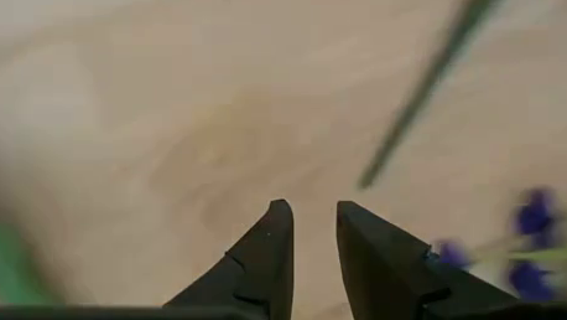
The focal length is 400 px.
The image puts the point at 160,98 at a depth of 19.7 centimeters.
As far as I can tell, the point at 321,206 is 21.3 centimeters from the camera.
In camera coordinates, the point at 549,122 has a depth of 21.1 centimeters.
The direct distance between the point at 509,137 and the point at 160,98 works out to 18.1 centimeters.
The actual distance between the point at 279,174 and the point at 549,122 is close to 14.4 centimeters.
The actual distance between the point at 82,83 and the point at 321,206 is close to 13.5 centimeters.
The point at 279,174 is at a depth of 20.8 centimeters.
